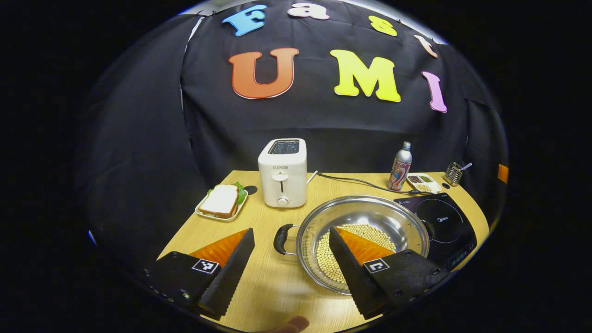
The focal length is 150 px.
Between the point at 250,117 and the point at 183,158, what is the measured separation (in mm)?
372

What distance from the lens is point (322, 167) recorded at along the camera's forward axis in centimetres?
67.6

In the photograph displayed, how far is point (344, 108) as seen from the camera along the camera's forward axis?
0.561 m

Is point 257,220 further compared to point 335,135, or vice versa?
point 335,135

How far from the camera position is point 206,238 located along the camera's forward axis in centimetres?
26.7

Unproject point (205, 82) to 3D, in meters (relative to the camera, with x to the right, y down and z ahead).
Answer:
(-0.394, -0.437, 0.456)

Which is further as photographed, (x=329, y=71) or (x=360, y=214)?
(x=329, y=71)

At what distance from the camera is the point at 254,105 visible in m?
0.541

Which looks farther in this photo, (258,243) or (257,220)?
(257,220)

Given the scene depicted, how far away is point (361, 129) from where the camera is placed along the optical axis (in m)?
0.589

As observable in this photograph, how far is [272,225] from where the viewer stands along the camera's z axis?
326 mm

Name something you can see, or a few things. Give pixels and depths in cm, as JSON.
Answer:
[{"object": "handle", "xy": [280, 239], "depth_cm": 22.1}, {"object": "soybeans", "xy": [323, 259], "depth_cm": 22.4}, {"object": "pot", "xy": [373, 232], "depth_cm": 27.7}]

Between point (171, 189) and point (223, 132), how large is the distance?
1.254ft

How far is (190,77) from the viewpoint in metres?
0.424

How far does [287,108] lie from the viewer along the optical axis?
0.558m

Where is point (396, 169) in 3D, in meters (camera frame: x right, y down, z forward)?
(0.339, 0.002, 0.409)

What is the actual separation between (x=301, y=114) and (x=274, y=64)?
280 millimetres

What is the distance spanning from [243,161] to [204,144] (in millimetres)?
214
